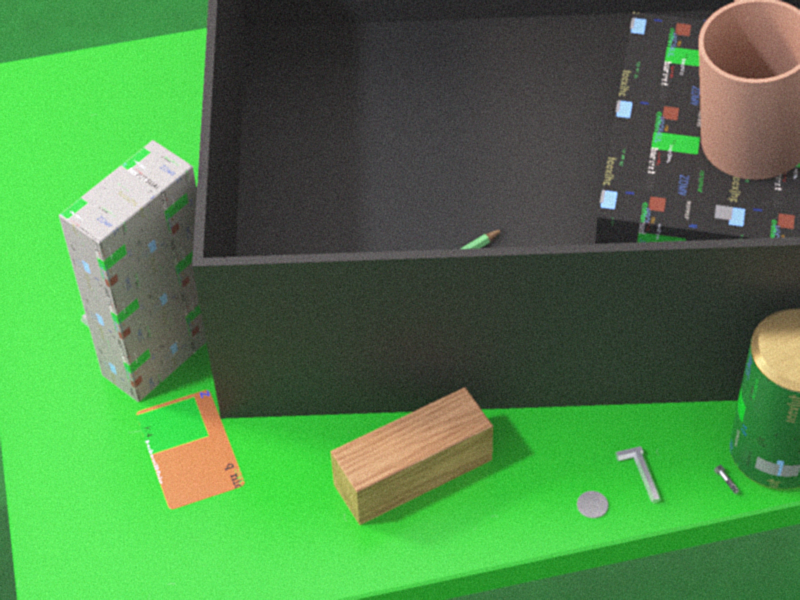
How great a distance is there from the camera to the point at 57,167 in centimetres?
139.3

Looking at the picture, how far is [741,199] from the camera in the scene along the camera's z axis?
128.9 centimetres

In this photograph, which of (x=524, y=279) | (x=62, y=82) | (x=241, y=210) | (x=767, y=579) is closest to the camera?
(x=524, y=279)

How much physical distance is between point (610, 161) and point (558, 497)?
26.9cm

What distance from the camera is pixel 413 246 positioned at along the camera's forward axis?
1.330 metres

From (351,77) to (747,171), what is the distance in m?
0.341

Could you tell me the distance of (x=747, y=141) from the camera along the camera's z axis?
1.264 metres

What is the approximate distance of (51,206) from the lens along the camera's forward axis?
4.488ft

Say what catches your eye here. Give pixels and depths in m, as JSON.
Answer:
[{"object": "block", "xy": [412, 455], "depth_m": 1.168}, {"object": "box", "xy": [138, 268], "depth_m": 1.163}]

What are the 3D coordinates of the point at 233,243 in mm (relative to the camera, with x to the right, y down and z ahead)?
(-124, -42, 1314)

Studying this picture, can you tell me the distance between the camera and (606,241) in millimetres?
1302

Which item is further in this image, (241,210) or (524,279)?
(241,210)

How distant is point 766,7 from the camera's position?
1.259 m

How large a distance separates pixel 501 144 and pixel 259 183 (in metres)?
0.193

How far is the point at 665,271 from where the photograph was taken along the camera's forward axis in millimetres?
1124

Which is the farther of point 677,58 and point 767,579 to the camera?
point 767,579

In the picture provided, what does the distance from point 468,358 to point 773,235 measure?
24.9 cm

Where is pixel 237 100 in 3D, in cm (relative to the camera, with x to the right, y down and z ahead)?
(-12.7, -15.7, 138.8)
